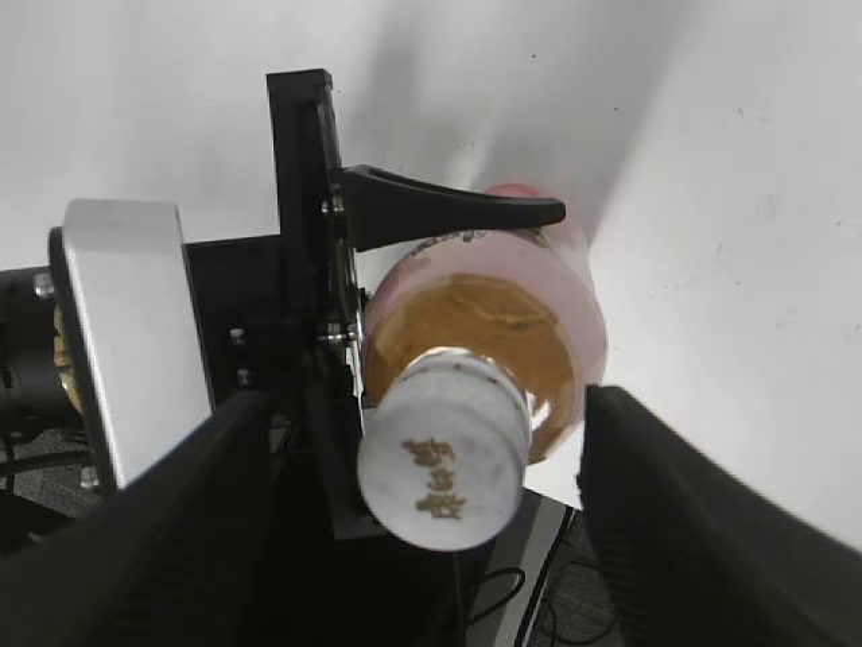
the bottle at column 486, row 343 from fingertips, gripper axes: Right: 0.5 inches, then up: 0.3 inches, then forward: 0.9 inches
gripper lateral delta to the white cap at column 445, row 450: Right: 0.1 inches
